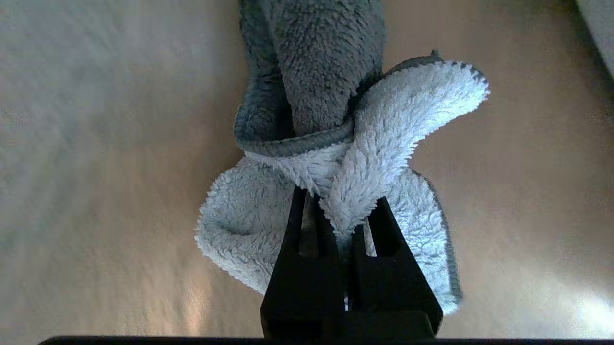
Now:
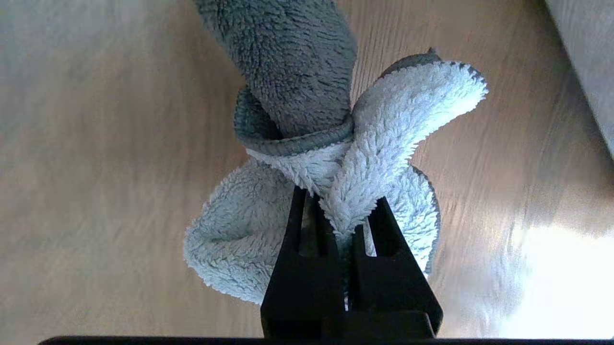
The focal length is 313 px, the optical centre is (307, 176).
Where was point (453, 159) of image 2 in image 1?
[534, 300]
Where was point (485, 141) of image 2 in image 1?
[570, 278]
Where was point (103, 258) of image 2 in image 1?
out of view
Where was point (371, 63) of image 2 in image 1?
[455, 215]
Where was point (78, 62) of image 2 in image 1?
[183, 256]
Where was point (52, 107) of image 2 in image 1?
[153, 299]
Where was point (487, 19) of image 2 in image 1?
[573, 159]
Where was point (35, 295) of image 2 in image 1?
out of view
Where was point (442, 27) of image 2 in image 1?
[527, 173]
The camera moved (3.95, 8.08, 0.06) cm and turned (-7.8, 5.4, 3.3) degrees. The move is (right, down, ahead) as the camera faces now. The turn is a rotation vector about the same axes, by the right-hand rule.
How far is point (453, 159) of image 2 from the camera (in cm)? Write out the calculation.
Same point in image 1: (534, 300)
Lens distortion: small
Without the rotation = (534, 300) rotated by (7.8, -5.4, -3.3) degrees = (489, 236)
Parallax in y = 236 - 159 = 77 px
Pixels from centre = 236 - 176 = 60 px
Depth = (focal length * move down - pixels from centre * move ahead) / parallax = (313 * 8.08 - 60 * 0.06) / 77 = (2529.04 - 3.6) / 77 = 2525.44 / 77 = 32.8 cm
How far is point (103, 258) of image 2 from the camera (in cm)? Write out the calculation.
Same point in image 1: out of view, so can't triangulate
Depth by eye: about 18.5 cm
